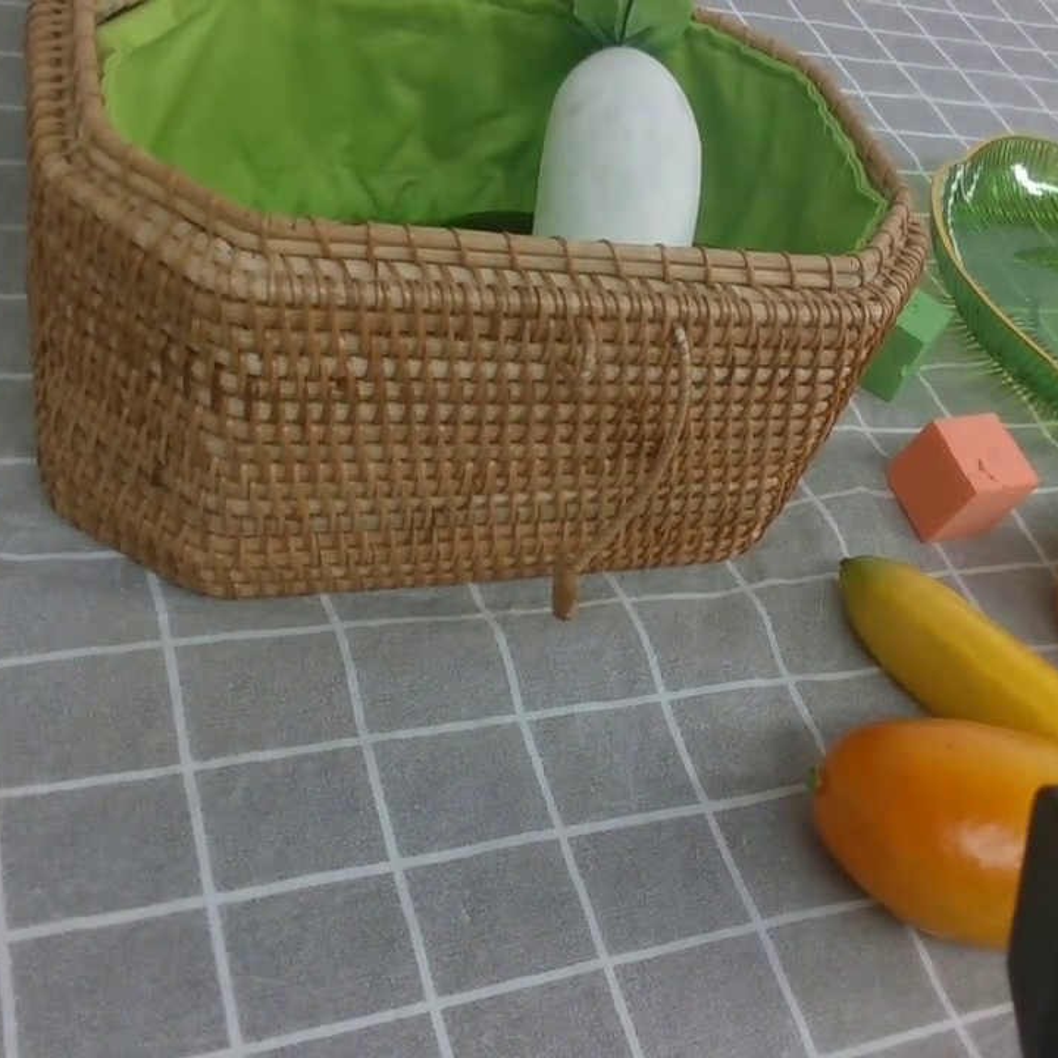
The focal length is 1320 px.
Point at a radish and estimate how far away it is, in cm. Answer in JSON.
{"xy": [620, 163], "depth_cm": 41.0}
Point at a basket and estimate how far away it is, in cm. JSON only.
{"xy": [365, 406], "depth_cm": 37.2}
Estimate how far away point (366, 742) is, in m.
0.395
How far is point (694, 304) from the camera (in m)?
0.378
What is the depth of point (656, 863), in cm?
39.7
